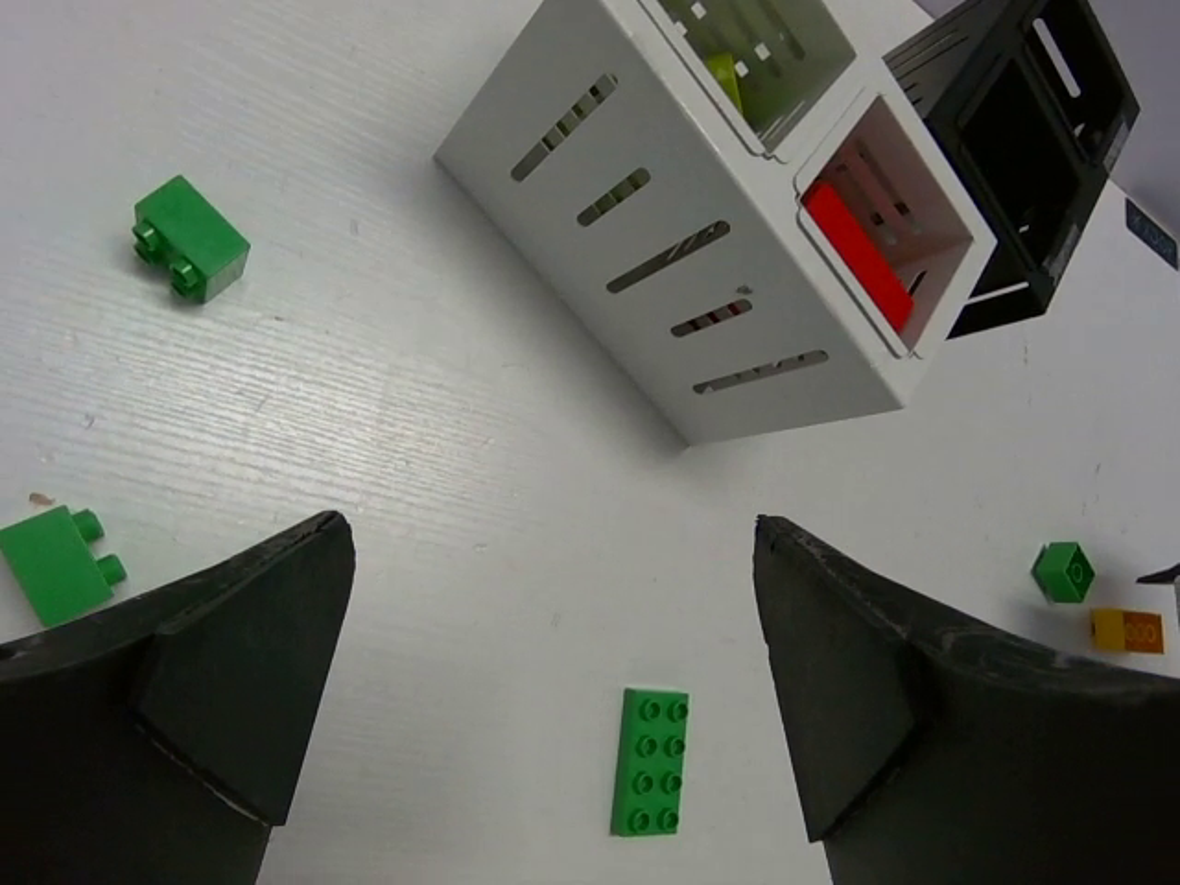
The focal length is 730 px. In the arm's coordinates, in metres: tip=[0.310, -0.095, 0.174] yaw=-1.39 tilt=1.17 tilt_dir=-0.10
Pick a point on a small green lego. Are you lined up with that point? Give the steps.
Small green lego: pixel (649, 775)
Going straight down, the gripper lands at: (344, 561)
Offset right in the picture ≈ 0.138 m
Offset up in the picture ≈ -0.093 m
Picture right, in the arm's axes = (cos(yaw), sin(yaw)) = (cos(-1.39), sin(-1.39)) = (0.180, -0.984)
Picture up, in the arm's axes = (-sin(yaw), cos(yaw)) = (0.984, 0.180)
Move = offset right · picture right + offset up · picture up = 0.138 · (0.180, -0.984) + (-0.093) · (0.984, 0.180) = (-0.067, -0.153) m
New position = tip + move = (0.310, -0.095) + (-0.067, -0.153) = (0.243, -0.248) m
Distance to move = √((-0.067)² + (-0.153)²) = 0.167 m
Lined up (within 0.02 m)? 0.167 ≥ 0.02, so no
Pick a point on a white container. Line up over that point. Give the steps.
White container: pixel (603, 148)
Going straight down, the gripper lands at: (344, 561)
Offset right in the picture ≈ 0.057 m
Offset up in the picture ≈ 0.145 m
Picture right, in the arm's axes = (cos(yaw), sin(yaw)) = (cos(-1.39), sin(-1.39)) = (0.180, -0.984)
Picture up, in the arm's axes = (-sin(yaw), cos(yaw)) = (0.984, 0.180)
Move = offset right · picture right + offset up · picture up = 0.057 · (0.180, -0.984) + 0.145 · (0.984, 0.180) = (0.153, -0.030) m
New position = tip + move = (0.310, -0.095) + (0.153, -0.030) = (0.463, -0.125) m
Distance to move = √(0.153² + (-0.030)²) = 0.156 m
Lined up to begin with (within 0.02 m)? 0.156 ≥ 0.02, so no
